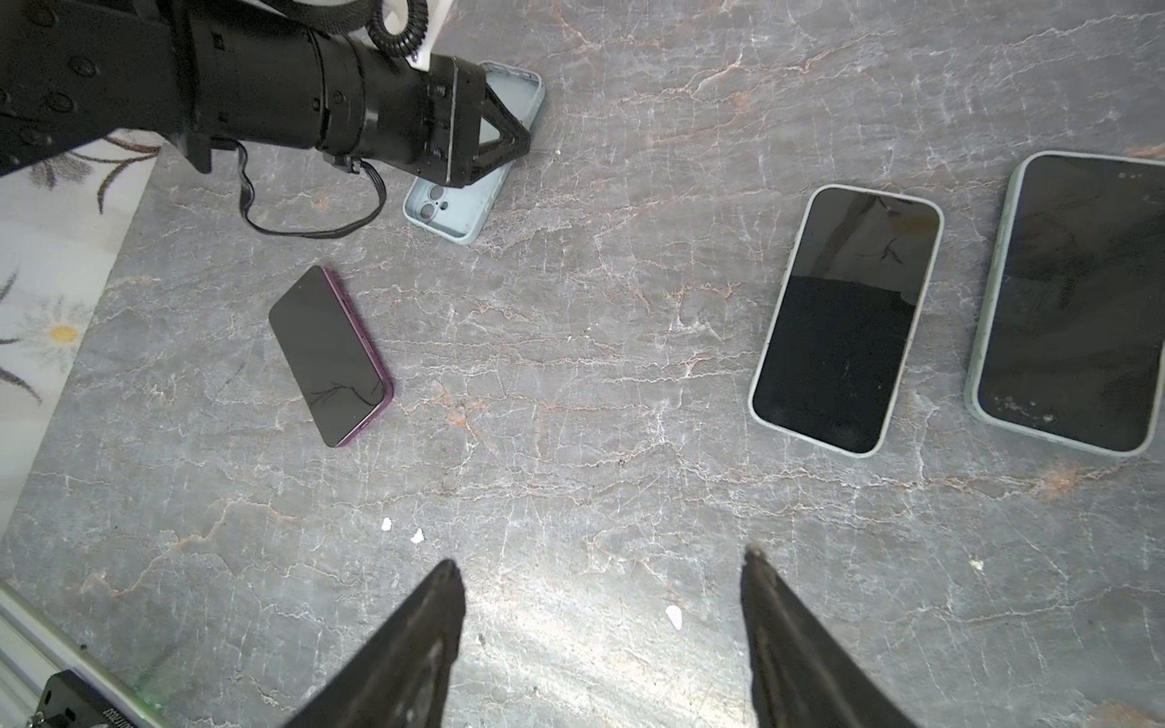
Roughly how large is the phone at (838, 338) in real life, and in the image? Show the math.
True span: about 15.0 cm
Edges: (809, 440), (880, 191)
Span in the image = sqrt((880 - 809)^2 + (440 - 191)^2) = 259 px
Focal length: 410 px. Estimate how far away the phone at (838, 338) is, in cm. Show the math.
Distance from the camera = focal length * true span / span in the image = 410 * 15.0 / 259 = 23.7 cm
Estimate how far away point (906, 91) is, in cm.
27.2
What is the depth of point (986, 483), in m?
0.223
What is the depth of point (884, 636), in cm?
22.3
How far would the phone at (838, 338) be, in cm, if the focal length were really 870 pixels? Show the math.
Distance from the camera = focal length * true span / span in the image = 870 * 15.0 / 259 = 50.4 cm
